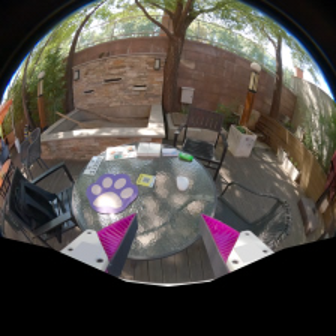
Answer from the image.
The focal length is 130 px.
* **distance from camera to the surface at (126, 120):** 3.07 metres
* **range to the purple paw-print mat located at (111, 189):** 0.61 metres
* **the surface at (115, 194) or the brick wall located at (128, 75) farther away:** the brick wall located at (128, 75)
* **sensor-to-mouse located at (185, 183) distance:** 0.65 metres
* **depth of the surface at (132, 125):** 2.87 metres
* **more distant of the surface at (216, 158) / the surface at (204, 200):** the surface at (216, 158)
* **the surface at (90, 93) depth:** 2.63 metres
* **range to the surface at (182, 74):** 2.77 metres
